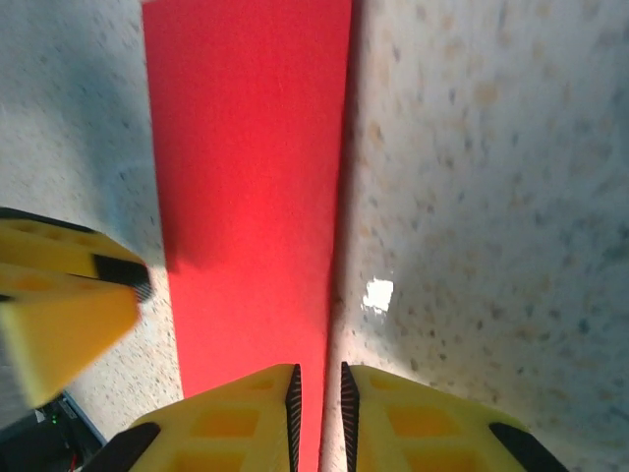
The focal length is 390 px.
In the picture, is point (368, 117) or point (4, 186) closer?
point (368, 117)

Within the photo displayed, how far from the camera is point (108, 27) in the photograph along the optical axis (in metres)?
0.151

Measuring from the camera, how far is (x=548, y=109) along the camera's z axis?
6.3 centimetres

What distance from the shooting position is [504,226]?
73mm

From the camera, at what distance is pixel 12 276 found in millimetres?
116

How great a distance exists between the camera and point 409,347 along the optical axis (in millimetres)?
95

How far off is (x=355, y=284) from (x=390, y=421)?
4.1 centimetres

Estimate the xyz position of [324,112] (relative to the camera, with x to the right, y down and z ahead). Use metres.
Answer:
(0.002, -0.031, 0.093)

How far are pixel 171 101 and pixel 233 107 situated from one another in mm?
35

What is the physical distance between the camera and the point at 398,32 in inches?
2.99

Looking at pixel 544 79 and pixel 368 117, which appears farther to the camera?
pixel 368 117

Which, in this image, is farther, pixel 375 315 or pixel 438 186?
pixel 375 315

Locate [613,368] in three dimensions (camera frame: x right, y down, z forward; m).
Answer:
(0.052, 0.023, 0.067)

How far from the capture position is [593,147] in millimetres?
60

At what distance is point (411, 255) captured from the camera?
8.8 cm

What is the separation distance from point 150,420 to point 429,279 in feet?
0.202

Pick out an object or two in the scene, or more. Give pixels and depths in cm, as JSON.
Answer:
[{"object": "red paper", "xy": [246, 147], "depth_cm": 11.6}]

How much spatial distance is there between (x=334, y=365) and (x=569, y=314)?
0.218 feet
